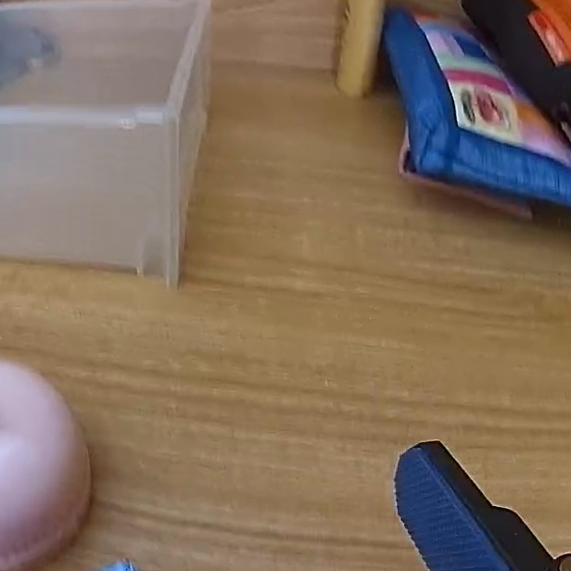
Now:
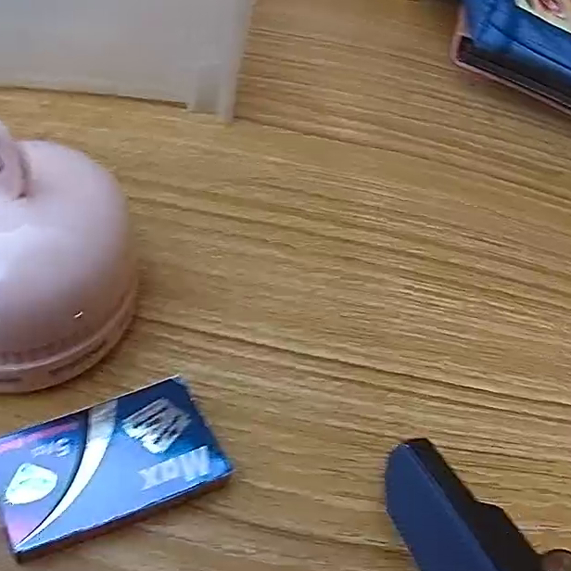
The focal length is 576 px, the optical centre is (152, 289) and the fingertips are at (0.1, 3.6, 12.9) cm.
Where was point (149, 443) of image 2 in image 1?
out of view
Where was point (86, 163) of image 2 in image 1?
[38, 384]
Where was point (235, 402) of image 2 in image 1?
out of view
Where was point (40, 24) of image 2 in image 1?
out of view
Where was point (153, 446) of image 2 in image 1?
out of view
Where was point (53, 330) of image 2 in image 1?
[21, 535]
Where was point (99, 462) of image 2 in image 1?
out of view
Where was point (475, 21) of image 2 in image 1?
[416, 144]
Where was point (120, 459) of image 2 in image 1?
out of view
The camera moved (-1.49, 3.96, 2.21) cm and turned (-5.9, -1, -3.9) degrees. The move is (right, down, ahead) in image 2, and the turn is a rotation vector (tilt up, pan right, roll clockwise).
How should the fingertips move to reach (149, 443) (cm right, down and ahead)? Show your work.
Match in image 1: out of view, so can't triangulate
Estimated depth ≈ 12.0 cm
Right of the camera = (x − centre x) × depth / focal length = (149 − 152) × 12.0 / 576 = -0.1 cm
Down from the camera = (y − centre y) × depth / focal length = (443 − 289) × 12.0 / 576 = 3.2 cm
From the fingertips = (right, down, depth) − fingertips = (-0.1, 3.2, 12.0) − (0.1, 3.6, 12.9) = (-0.2, -0.4, -0.9) cm
Would closing now pinch that exact spot? yes
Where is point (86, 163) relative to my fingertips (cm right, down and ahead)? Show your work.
Match in image 1: (38, 384)
Lens distortion: small
Without the rotation = (38, 384) rotated by (5.9, 1, 3.9) degrees = (45, 316)
Disparity in y = 316 − 163 = 153 px
Pixels from centre = 316 − 289 = 27 px
Depth = (focal length × move down − pixels from centre × move ahead) / disparity = (576 × 3.96 − 27 × 2.21) / 153 = (2280.96 − 59.67) / 153 = 2221.29 / 153 = 14.5 cm
Right of the camera = (x − centre x) × depth / focal length = (86 − 152) × 14.5 / 576 = -1.7 cm
Down from the camera = (y − centre y) × depth / focal length = (163 − 289) × 14.5 / 576 = -3.2 cm
From the fingertips = (right, down, depth) − fingertips = (-1.7, -3.2, 14.5) − (0.1, 3.6, 12.9) = (-1.8, -6.8, 1.6) cm
Would closing now pinch that exact spot? no
